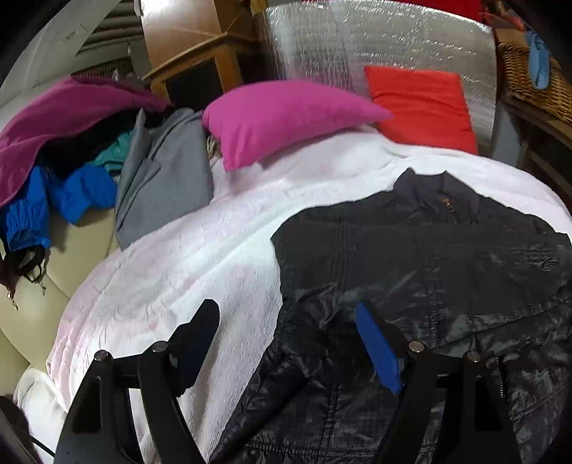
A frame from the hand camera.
Given 0.6 meters, is the point at (329, 102) nearer the camera than that? Format: JSON
Answer: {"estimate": true}
Can you see a white blanket? Format: JSON
Answer: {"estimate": true}
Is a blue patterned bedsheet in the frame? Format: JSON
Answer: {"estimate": false}
how far the point at (253, 96) from the point at (286, 126)
In meters, please. Format: JSON
Answer: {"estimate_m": 0.117}
Give the depth of the red cushion relative to the camera. In meters, please. Format: JSON
Answer: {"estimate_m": 0.520}
Depth to the pink pillow, please. In meters, please. Format: JSON
Answer: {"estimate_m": 0.355}
